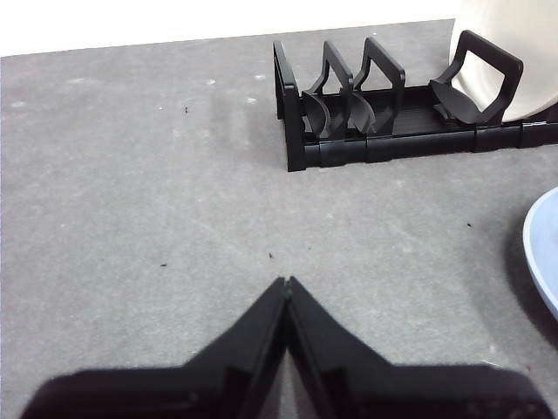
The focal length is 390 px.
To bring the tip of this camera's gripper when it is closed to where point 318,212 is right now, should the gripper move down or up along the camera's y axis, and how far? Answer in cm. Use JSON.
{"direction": "up", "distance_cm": 2.8}

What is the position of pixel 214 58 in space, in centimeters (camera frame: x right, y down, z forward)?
(-10.6, -22.8, 59.7)

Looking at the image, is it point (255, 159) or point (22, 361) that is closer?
point (22, 361)

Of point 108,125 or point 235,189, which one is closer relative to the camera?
point 235,189

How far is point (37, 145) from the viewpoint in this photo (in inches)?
16.07

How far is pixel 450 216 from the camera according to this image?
29.9cm

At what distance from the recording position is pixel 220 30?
67.9 centimetres

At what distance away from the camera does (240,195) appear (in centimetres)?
33.0

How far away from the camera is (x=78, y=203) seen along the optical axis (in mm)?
329

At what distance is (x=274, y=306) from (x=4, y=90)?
1.944 feet

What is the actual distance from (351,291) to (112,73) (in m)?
0.49

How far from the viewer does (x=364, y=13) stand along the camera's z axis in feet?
2.28

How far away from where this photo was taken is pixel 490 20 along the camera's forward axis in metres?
0.41

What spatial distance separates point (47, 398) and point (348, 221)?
260mm

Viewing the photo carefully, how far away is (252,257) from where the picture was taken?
275mm

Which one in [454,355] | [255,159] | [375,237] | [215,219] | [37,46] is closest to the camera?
[454,355]

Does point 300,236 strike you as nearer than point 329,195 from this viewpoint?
Yes

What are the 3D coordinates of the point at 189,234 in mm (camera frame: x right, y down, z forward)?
(-72, 18, 295)

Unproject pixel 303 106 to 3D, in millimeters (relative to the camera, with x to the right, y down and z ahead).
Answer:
(19, -108, 410)

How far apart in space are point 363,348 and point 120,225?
264 millimetres

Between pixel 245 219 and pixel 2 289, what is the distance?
168 millimetres

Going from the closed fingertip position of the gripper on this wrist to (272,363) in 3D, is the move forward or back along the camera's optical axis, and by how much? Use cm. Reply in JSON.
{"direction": "back", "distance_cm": 2.7}

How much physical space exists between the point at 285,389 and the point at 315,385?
0.14 m

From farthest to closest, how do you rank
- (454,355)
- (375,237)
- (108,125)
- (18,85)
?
(18,85), (108,125), (375,237), (454,355)

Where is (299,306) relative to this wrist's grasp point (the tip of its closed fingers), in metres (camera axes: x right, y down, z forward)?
(0.003, -0.004, -0.017)

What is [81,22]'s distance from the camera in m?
0.64

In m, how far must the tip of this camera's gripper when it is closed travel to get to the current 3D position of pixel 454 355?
0.14
